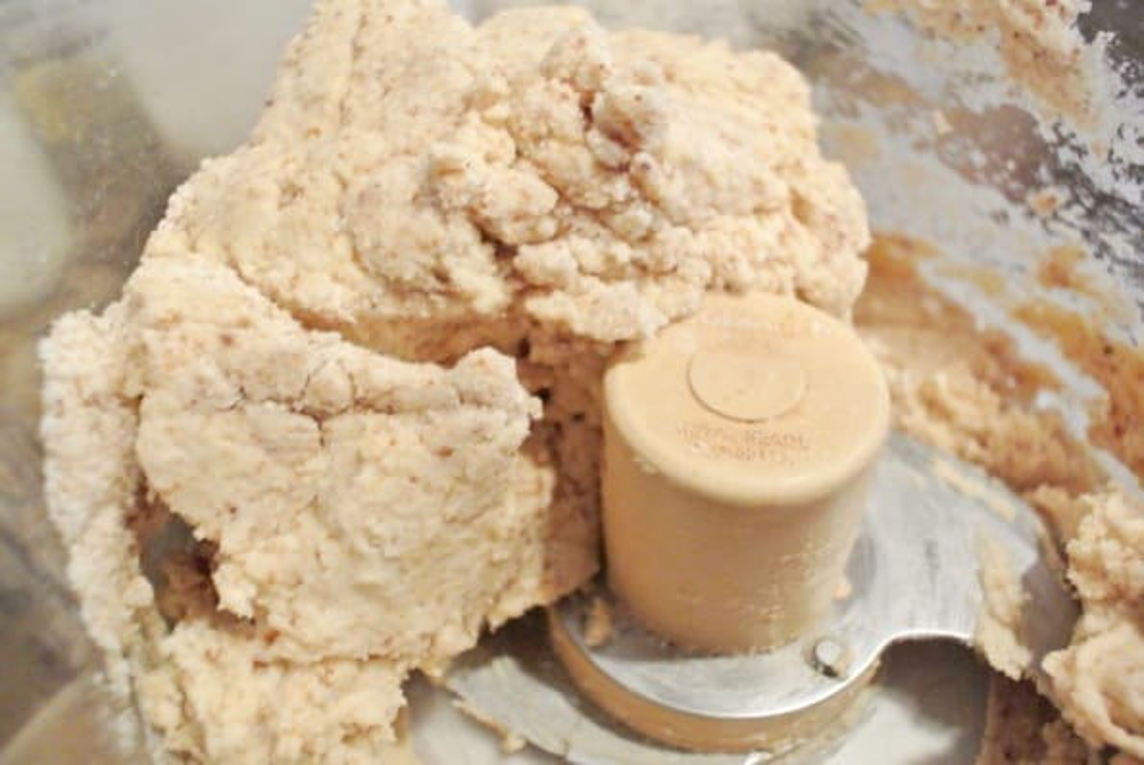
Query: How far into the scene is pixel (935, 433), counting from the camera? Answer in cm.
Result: 35.3 centimeters, roughly.
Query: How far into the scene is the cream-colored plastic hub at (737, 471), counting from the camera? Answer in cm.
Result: 27.4 centimeters, roughly.
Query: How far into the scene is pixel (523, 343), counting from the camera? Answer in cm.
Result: 29.7 centimeters, roughly.
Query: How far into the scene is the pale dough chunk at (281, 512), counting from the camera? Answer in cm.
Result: 27.7 centimeters, roughly.
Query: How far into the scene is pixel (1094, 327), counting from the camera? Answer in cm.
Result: 33.7 centimeters, roughly.
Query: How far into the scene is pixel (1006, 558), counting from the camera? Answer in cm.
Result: 32.7 centimeters, roughly.
